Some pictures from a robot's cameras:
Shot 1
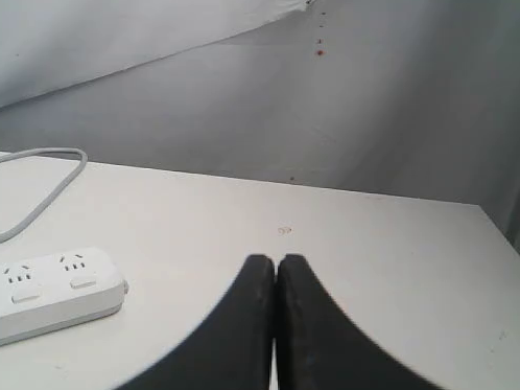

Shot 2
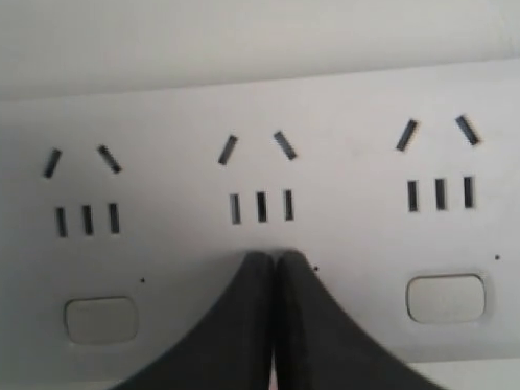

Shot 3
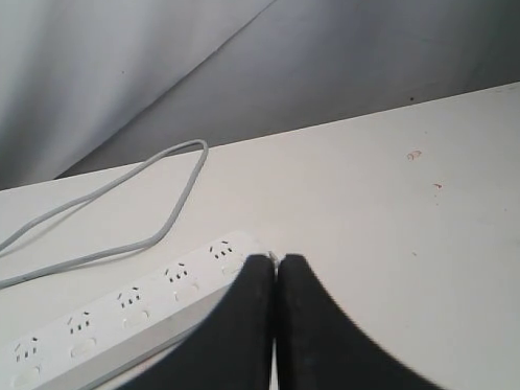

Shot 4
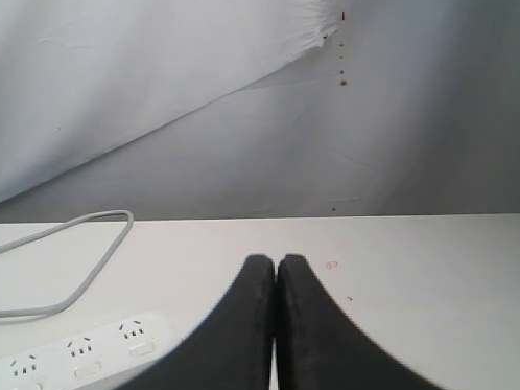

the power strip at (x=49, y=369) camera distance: 404 mm.
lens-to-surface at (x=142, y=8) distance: 652 mm.
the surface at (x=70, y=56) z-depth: 681 mm.
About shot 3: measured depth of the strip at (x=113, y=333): 401 mm.
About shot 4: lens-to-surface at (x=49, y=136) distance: 725 mm.
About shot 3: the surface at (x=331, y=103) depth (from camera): 812 mm.
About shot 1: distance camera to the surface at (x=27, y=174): 614 mm.
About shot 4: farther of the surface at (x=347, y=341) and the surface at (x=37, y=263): The surface at (x=37, y=263).
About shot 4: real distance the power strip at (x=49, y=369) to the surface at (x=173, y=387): 386 mm.
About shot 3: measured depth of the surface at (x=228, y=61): 761 mm.
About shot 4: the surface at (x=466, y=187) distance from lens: 771 mm.
